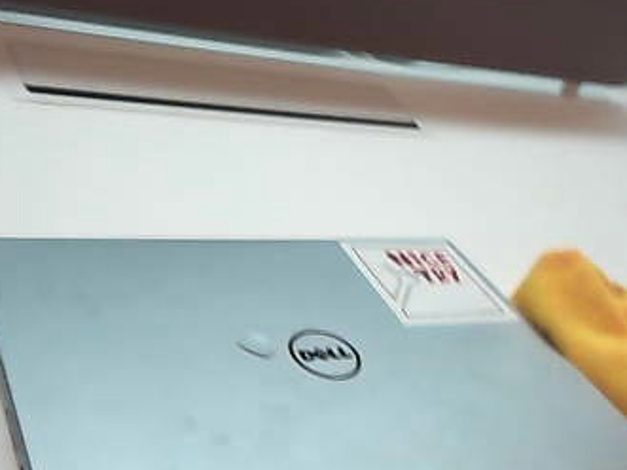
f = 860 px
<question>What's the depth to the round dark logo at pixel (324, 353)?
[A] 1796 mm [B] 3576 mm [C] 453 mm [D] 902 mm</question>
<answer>C</answer>
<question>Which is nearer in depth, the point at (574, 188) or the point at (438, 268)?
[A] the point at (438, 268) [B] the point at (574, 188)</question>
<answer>A</answer>
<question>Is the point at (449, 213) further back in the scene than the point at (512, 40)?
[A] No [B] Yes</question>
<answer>A</answer>
